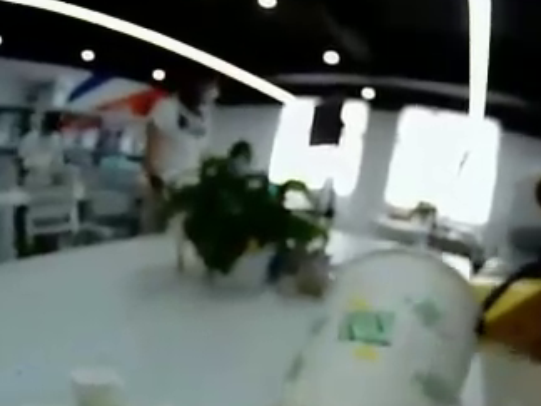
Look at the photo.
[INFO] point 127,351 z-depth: 48.2 cm.
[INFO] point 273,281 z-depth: 88.8 cm.
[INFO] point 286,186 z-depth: 82.6 cm.
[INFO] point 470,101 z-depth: 411.2 cm.
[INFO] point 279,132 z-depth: 596.9 cm.
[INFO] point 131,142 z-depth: 502.5 cm.
